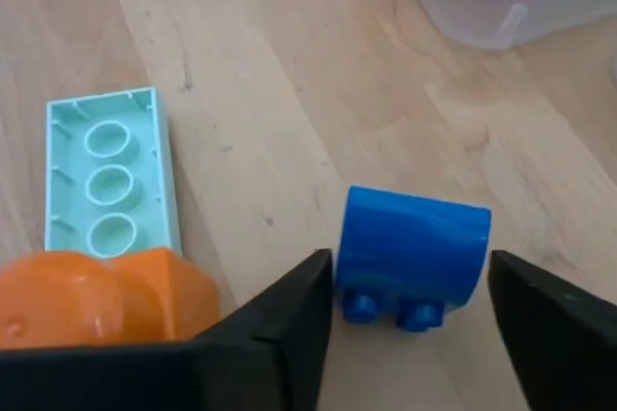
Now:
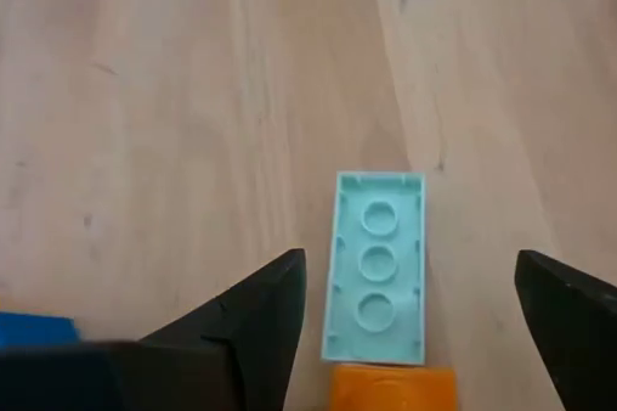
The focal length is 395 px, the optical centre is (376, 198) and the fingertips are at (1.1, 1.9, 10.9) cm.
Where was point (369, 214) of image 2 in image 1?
[99, 142]
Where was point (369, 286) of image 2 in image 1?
[103, 211]
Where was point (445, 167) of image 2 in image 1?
[193, 86]
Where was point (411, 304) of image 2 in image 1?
[156, 216]
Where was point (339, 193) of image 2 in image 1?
[51, 124]
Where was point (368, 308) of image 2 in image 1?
[104, 237]
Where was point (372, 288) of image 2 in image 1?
[106, 213]
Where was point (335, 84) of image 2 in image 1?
[47, 18]
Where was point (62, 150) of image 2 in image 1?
out of view
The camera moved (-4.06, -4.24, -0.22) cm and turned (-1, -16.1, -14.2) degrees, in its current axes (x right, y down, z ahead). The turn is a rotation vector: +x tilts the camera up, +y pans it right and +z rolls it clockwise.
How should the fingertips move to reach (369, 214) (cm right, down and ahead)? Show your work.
Match in image 1: (99, 142)
Lens distortion: small
Corrected for the turn = (99, 142) rotated by (1, 16.1, 14.2) degrees = (258, 97)
Disparity in y = 97 − 214 = -117 px
Pixels from centre = 97 − 198 = -101 px
Depth = (focal length × move down − pixels from centre × move ahead) / disparity = (395 × (-4.24) − (-101) × (-0.22)) / (-117) = (-1674.8 − 22.22) / (-117) = -1697.02 / (-117) = 14.5 cm
Right of the camera = (x − centre x) × depth / focal length = (369 − 376) × 14.5 / 395 = -0.3 cm
Down from the camera = (y − centre y) × depth / focal length = (214 − 198) × 14.5 / 395 = 0.6 cm
Offset = (right, down, depth) − fingertips = (-0.3, 0.6, 14.5) − (1.1, 1.9, 10.9) = (-1.4, -1.3, 3.6) cm
Would closing now pinch that exact spot? no
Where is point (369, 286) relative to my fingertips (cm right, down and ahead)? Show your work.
Match in image 1: (103, 211)
Lens distortion: small
Corrected for the turn = (103, 211) rotated by (1, 16.1, 14.2) degrees = (247, 157)
Disparity in y = 157 − 286 = -129 px
Pixels from centre = 157 − 198 = -41 px
Depth = (focal length × move down − pixels from centre × move ahead) / disparity = (395 × (-4.24) − (-41) × (-0.22)) / (-129) = (-1674.8 − 9.02) / (-129) = -1683.82 / (-129) = 13.1 cm
Right of the camera = (x − centre x) × depth / focal length = (369 − 376) × 13.1 / 395 = -0.2 cm
Down from the camera = (y − centre y) × depth / focal length = (286 − 198) × 13.1 / 395 = 2.9 cm
Offset = (right, down, depth) − fingertips = (-0.2, 2.9, 13.1) − (1.1, 1.9, 10.9) = (-1.3, 1.0, 2.2) cm
Would closing now pinch that exact spot? no
